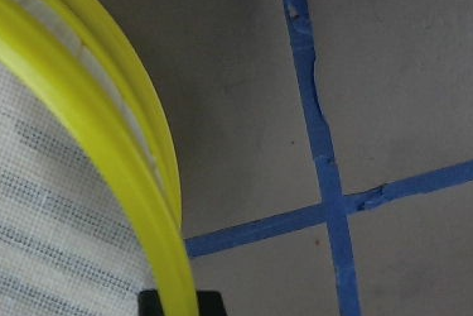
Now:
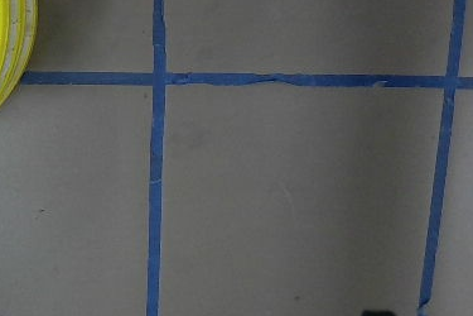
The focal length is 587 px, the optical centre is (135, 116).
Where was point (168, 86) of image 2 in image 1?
[352, 217]
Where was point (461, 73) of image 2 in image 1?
out of view
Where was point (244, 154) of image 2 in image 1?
out of view
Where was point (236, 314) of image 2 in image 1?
out of view
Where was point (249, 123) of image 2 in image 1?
out of view
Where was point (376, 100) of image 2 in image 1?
out of view
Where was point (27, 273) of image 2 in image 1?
out of view
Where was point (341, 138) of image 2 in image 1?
out of view
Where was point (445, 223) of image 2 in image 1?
out of view
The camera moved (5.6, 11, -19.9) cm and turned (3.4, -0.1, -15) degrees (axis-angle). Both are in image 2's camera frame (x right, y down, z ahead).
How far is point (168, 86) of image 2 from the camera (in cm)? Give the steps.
In image 1: (352, 217)
Lens distortion: small
With the camera's turn undone = (352, 217) rotated by (-3.4, 0.1, 15) degrees = (318, 307)
Parallax in y = 307 − 86 = 221 px
Pixels from centre = 307 − 116 = 191 px
Depth = (focal length × move down − pixels from centre × move ahead) / parallax = (587 × 11 − 191 × (-19.9)) / 221 = (6457 − (-3800.9)) / 221 = 10257.9 / 221 = 46.4 cm
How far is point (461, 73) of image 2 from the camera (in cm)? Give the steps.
In image 1: out of view, so can't triangulate
Depth ≈ 47.2 cm
